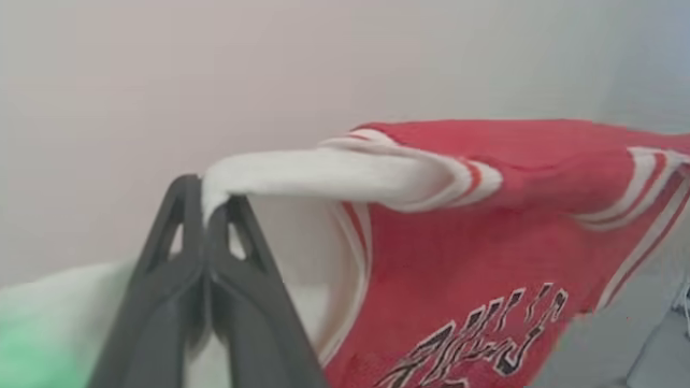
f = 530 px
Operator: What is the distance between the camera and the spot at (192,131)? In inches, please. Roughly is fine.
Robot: 10
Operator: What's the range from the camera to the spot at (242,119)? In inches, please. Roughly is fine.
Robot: 11
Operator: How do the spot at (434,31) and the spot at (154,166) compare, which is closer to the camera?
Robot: spot at (154,166)
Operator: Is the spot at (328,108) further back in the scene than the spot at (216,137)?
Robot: yes
